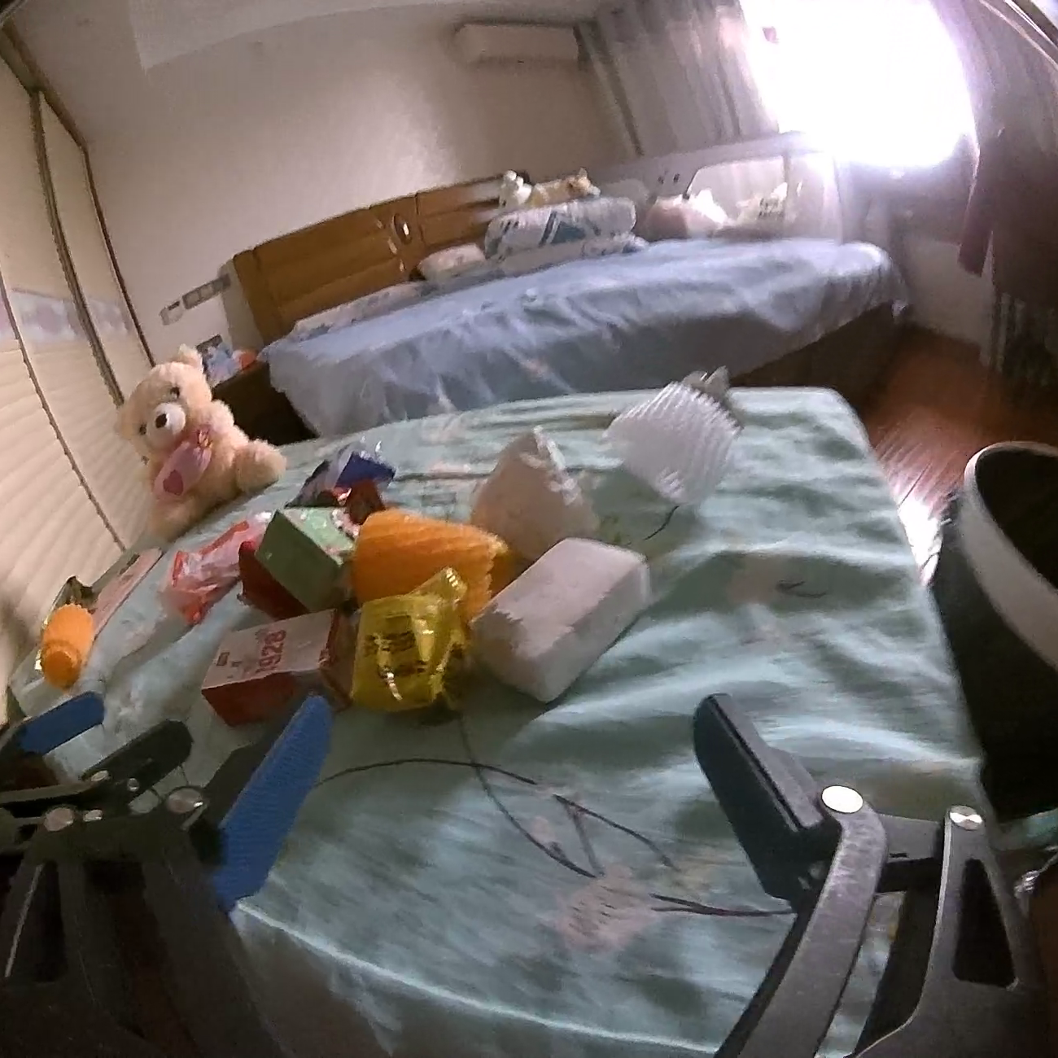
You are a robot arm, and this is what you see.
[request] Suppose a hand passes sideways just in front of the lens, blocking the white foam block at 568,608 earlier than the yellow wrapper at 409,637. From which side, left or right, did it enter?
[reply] Right.
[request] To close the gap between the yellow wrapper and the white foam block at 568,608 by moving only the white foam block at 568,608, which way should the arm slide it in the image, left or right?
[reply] Left.
